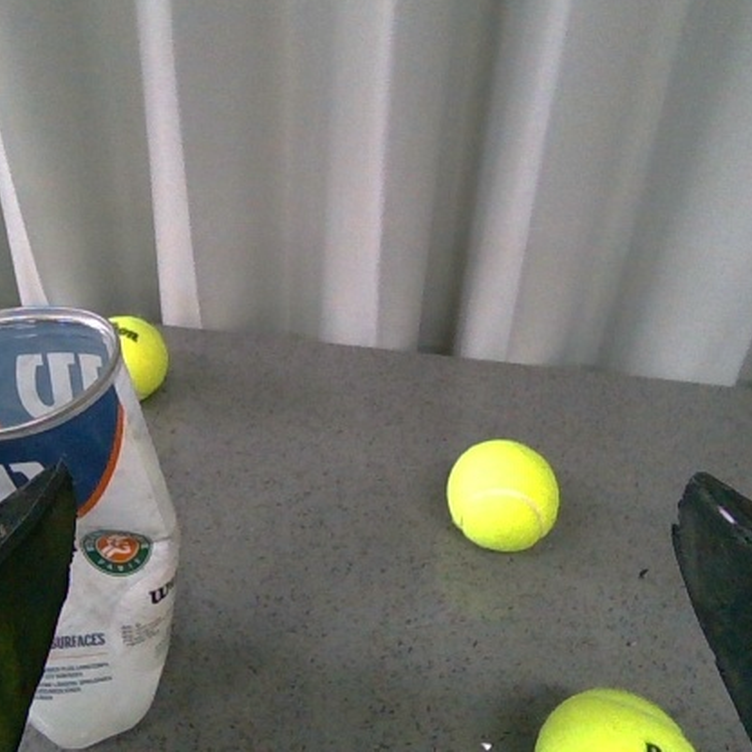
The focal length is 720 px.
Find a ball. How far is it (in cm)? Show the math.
Position in the image: (503, 494)
Edge pixels: (445, 496), (561, 496)
Span in the image = 561 − 445 = 116 px
True span ≈ 6.9 cm
Distance from the camera = focal length × true span / span in the image = 720 × 6.9 / 116 = 42.8 cm
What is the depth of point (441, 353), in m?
0.683
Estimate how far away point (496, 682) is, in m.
0.378
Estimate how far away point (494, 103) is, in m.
0.551
